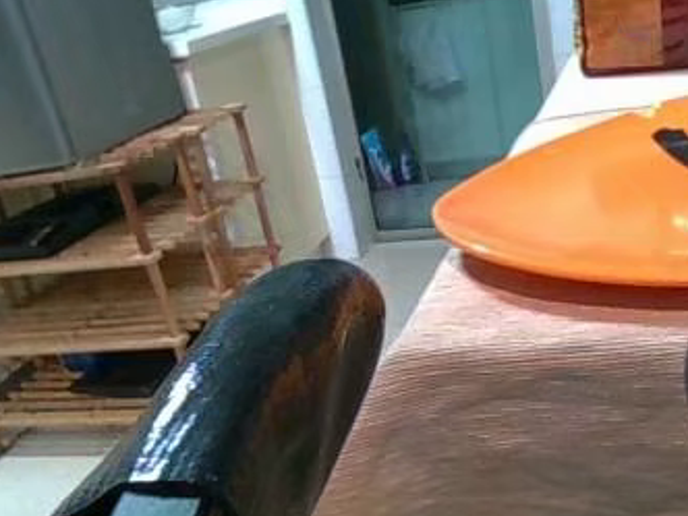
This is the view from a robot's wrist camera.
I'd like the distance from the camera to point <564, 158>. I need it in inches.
I'd say 15.0 inches.
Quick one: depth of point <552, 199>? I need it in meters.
The camera is 0.334 meters from point <552, 199>.
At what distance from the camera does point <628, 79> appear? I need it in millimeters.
Point <628, 79> sits about 594 millimeters away.
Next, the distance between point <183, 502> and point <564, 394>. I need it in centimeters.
roughly 19.6 centimeters
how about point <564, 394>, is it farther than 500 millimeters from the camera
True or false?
false
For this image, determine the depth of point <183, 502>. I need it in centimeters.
It's about 6.5 centimeters away.
